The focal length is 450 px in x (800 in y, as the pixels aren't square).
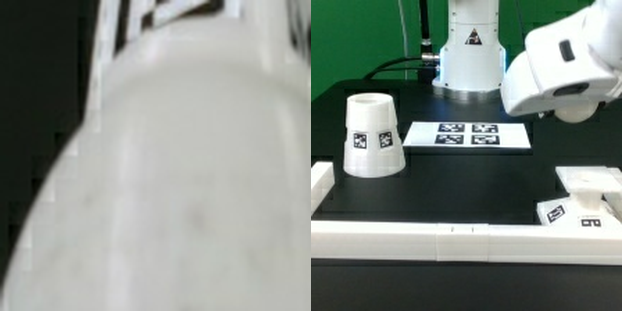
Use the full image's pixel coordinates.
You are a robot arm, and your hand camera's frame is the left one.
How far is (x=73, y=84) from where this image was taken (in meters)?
0.216

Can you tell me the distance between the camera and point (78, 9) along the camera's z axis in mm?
227

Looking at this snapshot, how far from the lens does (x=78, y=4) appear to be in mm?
228

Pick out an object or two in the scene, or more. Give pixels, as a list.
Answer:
- rounded white bulb (194,220)

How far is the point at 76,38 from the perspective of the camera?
0.730ft

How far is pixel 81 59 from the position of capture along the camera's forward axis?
220 millimetres

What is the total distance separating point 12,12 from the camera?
224 mm

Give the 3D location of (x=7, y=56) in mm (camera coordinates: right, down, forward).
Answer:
(-70, -27, 217)

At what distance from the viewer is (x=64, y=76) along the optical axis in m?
0.217

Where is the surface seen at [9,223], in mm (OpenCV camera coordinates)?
(-61, 16, 197)

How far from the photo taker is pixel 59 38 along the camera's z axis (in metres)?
0.222
